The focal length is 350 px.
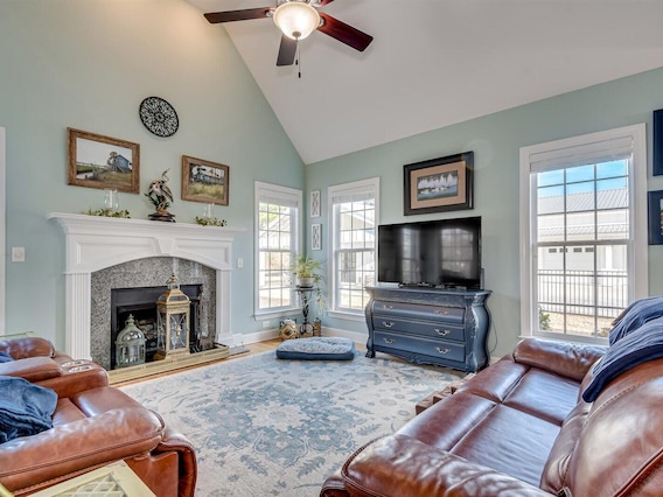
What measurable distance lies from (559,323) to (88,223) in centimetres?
483

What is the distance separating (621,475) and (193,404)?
115 inches

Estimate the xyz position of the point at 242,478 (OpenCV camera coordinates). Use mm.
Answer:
(-489, 1259, 1933)

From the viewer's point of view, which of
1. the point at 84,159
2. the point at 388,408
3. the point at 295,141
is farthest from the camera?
the point at 295,141

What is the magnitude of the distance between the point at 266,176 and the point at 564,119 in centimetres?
373

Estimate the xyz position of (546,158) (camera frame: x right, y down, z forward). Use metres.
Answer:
(2.16, -0.91, 3.59)

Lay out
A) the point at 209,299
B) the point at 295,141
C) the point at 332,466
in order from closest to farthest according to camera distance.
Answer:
the point at 332,466 < the point at 209,299 < the point at 295,141

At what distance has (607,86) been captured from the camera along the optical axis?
3265 millimetres

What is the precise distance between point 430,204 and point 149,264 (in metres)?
3.43

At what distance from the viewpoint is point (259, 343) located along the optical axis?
16.5 ft

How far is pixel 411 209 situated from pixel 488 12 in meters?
2.17

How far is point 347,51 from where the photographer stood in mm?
4127

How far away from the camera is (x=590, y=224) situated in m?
3.41

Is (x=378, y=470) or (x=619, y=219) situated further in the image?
(x=619, y=219)

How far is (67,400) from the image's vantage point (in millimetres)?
1830

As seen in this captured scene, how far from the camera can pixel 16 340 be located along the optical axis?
2442 millimetres

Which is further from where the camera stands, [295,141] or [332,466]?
[295,141]

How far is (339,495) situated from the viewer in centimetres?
104

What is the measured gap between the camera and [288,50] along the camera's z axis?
3.04 m

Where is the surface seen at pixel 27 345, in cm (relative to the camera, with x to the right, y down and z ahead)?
(-209, 67, 242)

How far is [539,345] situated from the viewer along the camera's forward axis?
2.35 m

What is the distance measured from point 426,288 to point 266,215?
103 inches

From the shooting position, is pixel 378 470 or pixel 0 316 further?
pixel 0 316
